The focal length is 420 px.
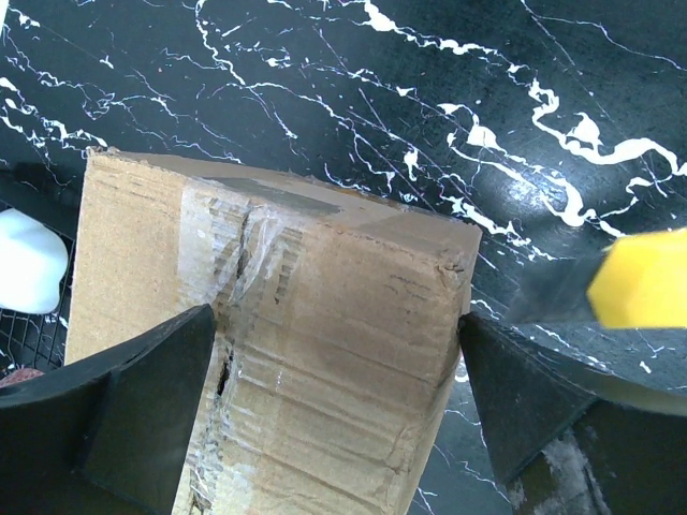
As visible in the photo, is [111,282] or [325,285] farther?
[111,282]

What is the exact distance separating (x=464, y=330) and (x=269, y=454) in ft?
0.261

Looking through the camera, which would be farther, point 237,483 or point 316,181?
point 316,181

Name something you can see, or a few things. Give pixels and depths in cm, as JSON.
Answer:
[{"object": "box", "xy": [322, 353], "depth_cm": 13.5}]

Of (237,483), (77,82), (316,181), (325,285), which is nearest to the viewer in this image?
(325,285)

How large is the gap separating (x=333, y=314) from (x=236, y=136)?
0.815 feet

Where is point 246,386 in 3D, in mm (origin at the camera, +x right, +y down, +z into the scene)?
(-34, 43, 145)

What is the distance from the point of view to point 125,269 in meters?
0.152

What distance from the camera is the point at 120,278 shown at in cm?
15.4

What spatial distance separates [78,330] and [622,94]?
312 millimetres

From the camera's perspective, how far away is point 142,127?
362 mm

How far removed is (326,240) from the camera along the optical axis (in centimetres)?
12.8

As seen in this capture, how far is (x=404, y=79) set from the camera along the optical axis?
0.288m

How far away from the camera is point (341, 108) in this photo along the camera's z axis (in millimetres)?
305

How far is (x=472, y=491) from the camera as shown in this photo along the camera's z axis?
309mm

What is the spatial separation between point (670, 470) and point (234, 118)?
0.338 metres

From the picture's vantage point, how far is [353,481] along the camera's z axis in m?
0.140

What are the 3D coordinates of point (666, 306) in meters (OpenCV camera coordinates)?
(0.067, 0.009, 0.087)
